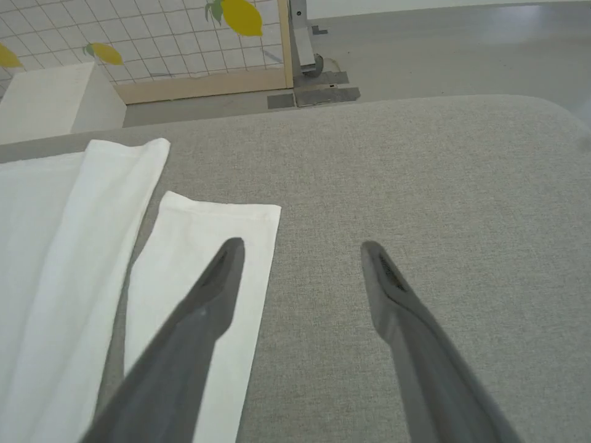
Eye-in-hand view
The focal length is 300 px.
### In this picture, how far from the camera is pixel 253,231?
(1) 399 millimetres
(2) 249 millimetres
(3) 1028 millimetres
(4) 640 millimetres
(2)

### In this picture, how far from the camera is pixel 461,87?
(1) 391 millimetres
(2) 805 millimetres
(2)

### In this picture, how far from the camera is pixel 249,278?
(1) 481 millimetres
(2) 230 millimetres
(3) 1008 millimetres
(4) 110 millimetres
(2)

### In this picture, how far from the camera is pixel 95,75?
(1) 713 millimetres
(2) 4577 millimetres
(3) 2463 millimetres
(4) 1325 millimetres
(1)

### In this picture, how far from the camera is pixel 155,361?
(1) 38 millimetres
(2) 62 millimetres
(2)

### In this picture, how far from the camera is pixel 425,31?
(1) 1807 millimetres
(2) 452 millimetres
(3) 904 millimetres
(3)

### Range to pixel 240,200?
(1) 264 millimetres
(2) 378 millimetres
(1)

